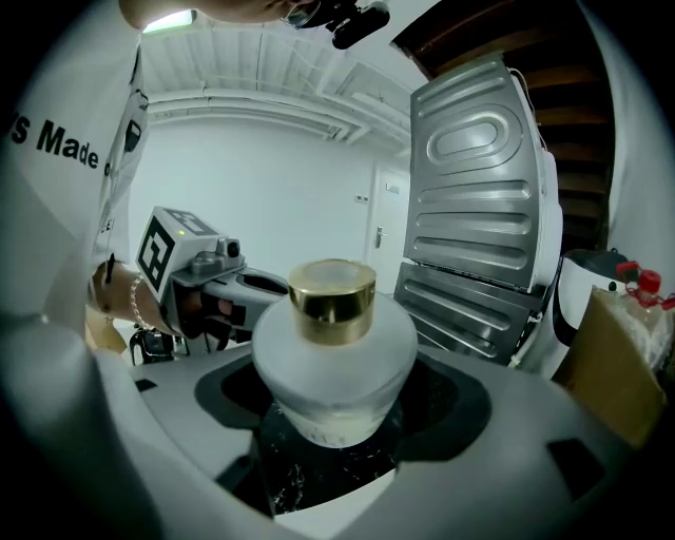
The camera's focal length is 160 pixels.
Prompt: Hey, which is nearer the camera, pixel 228,203 or pixel 445,288?
Response: pixel 445,288

Prompt: Looking at this photo, what's the depth of pixel 378,119? No need to be exact.
Response: 5 feet

Prompt: Report the depth value at pixel 297,238. No need to be exact.
Response: 6 feet

Prompt: At what distance from the camera does pixel 265,264 appear? No need to be exact.
Response: 6 feet

Prompt: How far is pixel 259,164 from where the picture was taken? No need to be exact.
Response: 5 feet

